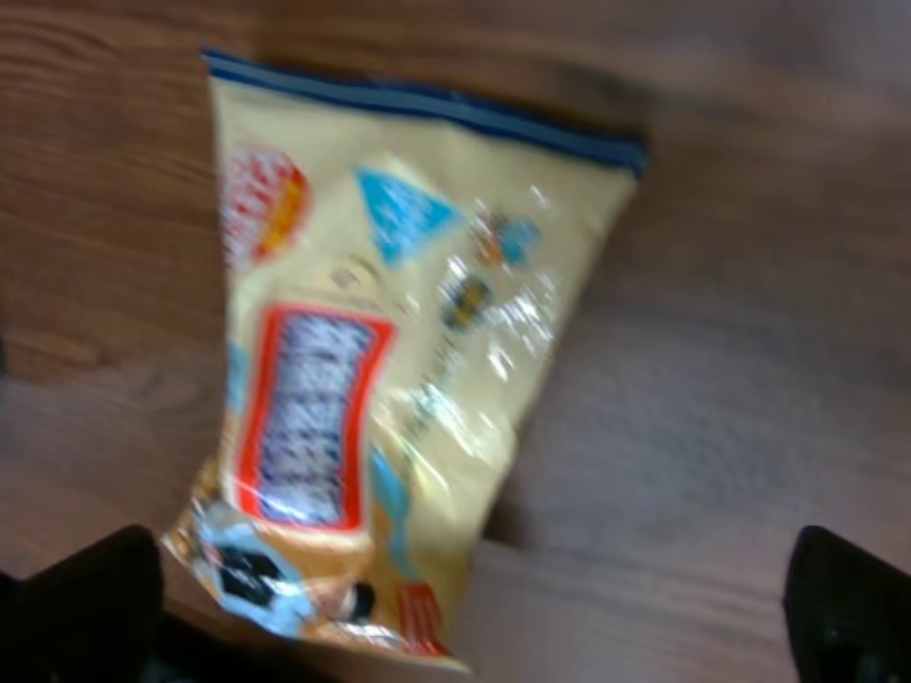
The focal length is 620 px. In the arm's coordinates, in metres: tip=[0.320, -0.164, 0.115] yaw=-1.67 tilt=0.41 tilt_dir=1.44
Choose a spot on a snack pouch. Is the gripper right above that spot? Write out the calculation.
Snack pouch: pixel (418, 207)
Spot straight below the gripper: (612, 300)
Error right in the image ~ -0.049 m
Error up in the image ~ 0.032 m
Image right, in the arm's axes = (cos(yaw), sin(yaw)) = (cos(-1.67), sin(-1.67)) = (-0.099, -0.995)
Image up, in the arm's axes = (-sin(yaw), cos(yaw)) = (0.995, -0.099)
Move = error right * image right + error up * image up = -0.049 * (-0.099, -0.995) + 0.032 * (0.995, -0.099) = (0.037, 0.046) m
New position = tip + move = (0.320, -0.164) + (0.037, 0.046) = (0.357, -0.118) m
Length of the move = sqrt(0.037**2 + 0.046**2) = 0.059 m
Lined up (within 0.02 m)? 0.059 >= 0.02, so no
